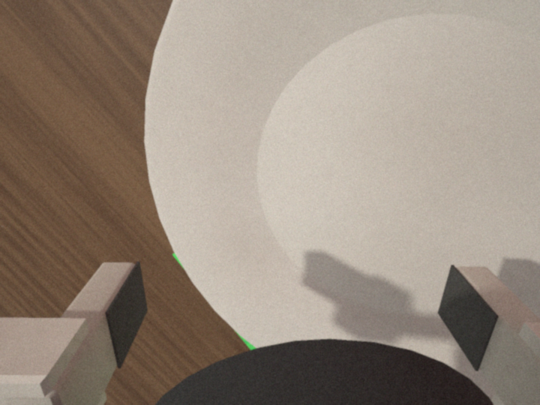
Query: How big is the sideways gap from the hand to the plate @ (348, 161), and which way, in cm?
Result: For the plate @ (348, 161): 2.6 cm to the right.
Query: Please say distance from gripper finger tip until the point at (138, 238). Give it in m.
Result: It's 0.140 m.
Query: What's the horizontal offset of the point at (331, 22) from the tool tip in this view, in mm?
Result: Probably 15 mm to the right.
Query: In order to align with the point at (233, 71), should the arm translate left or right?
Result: From what I can see, left.
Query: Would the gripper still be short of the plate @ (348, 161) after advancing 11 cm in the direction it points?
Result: no
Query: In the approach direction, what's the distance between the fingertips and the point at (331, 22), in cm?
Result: The point at (331, 22): 4.9 cm.
